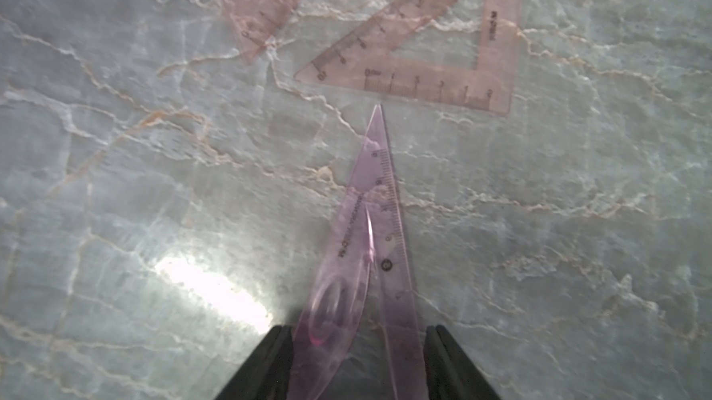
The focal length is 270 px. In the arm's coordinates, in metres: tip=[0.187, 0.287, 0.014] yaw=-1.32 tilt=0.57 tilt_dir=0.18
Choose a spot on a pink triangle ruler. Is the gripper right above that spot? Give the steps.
Pink triangle ruler: pixel (366, 255)
Spot straight below the gripper: (356, 338)
Error right in the image ≈ 0.004 m
Error up in the image ≈ 0.028 m
Image right, in the arm's axes = (cos(yaw), sin(yaw)) = (cos(-1.32), sin(-1.32)) = (0.248, -0.969)
Image up, in the arm's axes = (-sin(yaw), cos(yaw)) = (0.969, 0.248)
Move = error right × image right + error up × image up = 0.004 × (0.248, -0.969) + 0.028 × (0.969, 0.248) = (0.028, 0.003) m
Goal = tip + move = (0.187, 0.287) + (0.028, 0.003) = (0.215, 0.290) m
Distance to move = √(0.028² + 0.003²) = 0.028 m
Lined up (within 0.02 m)? 0.028 ≥ 0.02, so no
